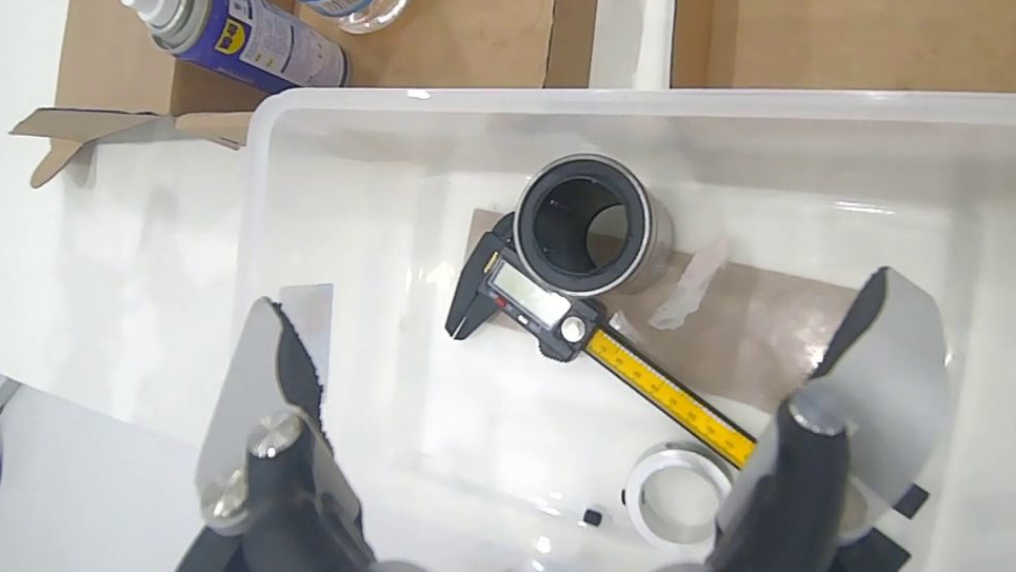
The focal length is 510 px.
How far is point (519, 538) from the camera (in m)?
0.266
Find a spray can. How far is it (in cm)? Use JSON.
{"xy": [197, 14], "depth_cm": 21.2}
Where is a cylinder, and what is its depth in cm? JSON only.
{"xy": [572, 215], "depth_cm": 20.6}
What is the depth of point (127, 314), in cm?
37.6
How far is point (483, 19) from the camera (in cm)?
26.9
